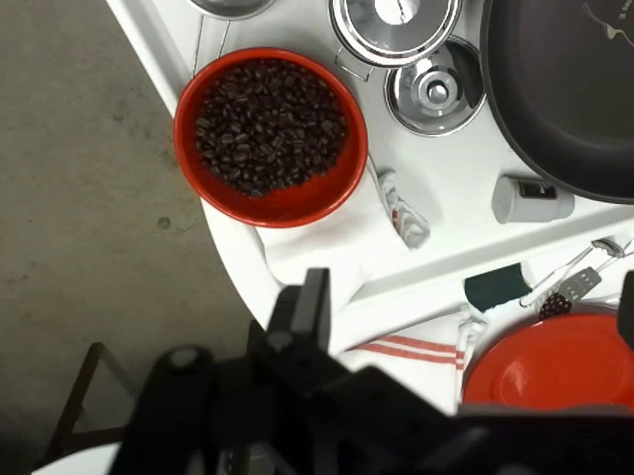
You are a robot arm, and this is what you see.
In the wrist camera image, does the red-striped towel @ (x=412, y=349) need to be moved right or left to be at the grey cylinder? Right.
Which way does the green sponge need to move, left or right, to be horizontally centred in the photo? Left.
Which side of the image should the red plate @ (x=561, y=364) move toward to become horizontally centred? Left.
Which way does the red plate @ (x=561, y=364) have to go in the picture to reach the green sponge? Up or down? Up.
